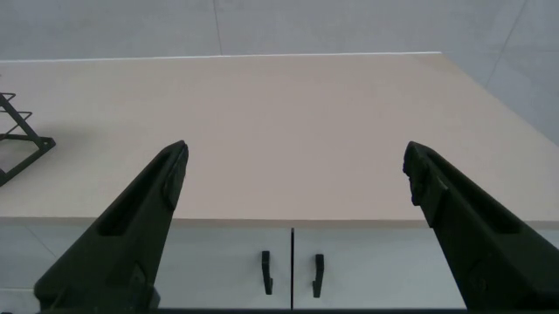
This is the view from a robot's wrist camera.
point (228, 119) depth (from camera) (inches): 21.5
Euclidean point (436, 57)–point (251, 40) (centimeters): 50.5
